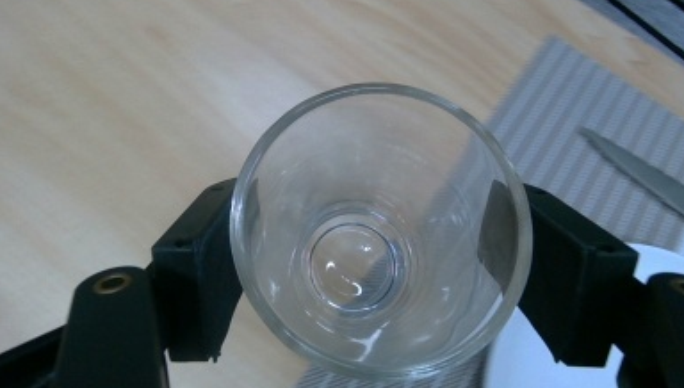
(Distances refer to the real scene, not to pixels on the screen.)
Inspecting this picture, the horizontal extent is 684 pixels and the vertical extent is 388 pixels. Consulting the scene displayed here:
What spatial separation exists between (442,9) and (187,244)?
0.987ft

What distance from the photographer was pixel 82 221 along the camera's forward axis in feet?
0.739

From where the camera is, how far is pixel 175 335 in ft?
0.237

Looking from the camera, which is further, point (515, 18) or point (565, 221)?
point (515, 18)

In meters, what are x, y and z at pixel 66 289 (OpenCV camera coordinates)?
(-0.155, 0.054, 0.214)

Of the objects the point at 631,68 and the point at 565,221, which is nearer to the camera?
the point at 565,221

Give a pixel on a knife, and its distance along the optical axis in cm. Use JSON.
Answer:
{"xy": [651, 178], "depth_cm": 27.7}

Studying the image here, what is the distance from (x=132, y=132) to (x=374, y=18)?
0.630 feet

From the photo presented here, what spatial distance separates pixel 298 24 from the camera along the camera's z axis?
11.17 inches

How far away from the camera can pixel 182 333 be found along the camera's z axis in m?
0.072

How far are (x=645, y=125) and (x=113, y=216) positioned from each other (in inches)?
14.79

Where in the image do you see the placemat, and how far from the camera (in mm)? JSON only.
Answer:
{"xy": [578, 107], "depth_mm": 290}

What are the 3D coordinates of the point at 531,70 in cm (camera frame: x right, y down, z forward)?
(14.4, -9.5, 29.6)

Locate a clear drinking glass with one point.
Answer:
[380,232]

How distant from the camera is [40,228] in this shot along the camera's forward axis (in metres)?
0.221

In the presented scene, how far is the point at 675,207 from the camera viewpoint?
0.272 meters

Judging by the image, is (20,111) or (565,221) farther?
(20,111)

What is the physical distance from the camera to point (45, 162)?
0.763 ft

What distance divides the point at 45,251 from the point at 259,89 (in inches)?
6.37

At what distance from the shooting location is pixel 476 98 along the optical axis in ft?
0.926
